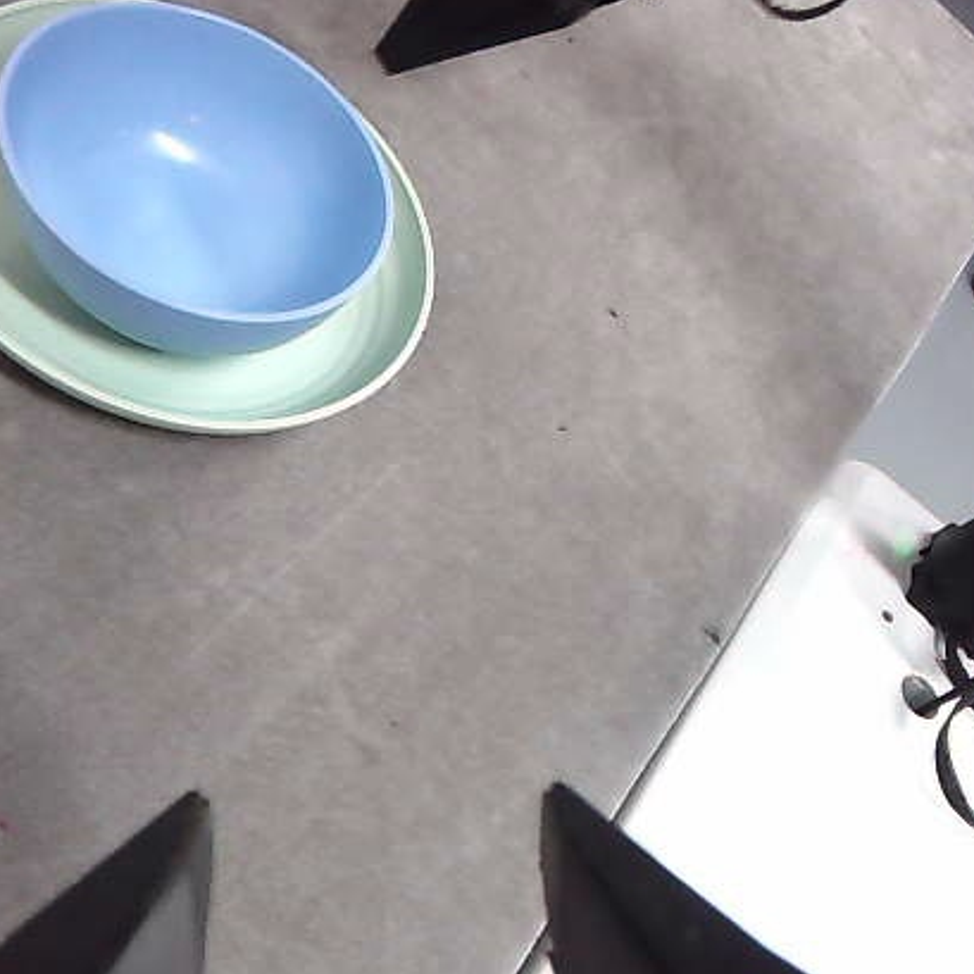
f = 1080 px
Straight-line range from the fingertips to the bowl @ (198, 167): 35.7 centimeters.
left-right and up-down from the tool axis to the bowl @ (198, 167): Left by 7.1 centimeters, then up by 6.7 centimeters.
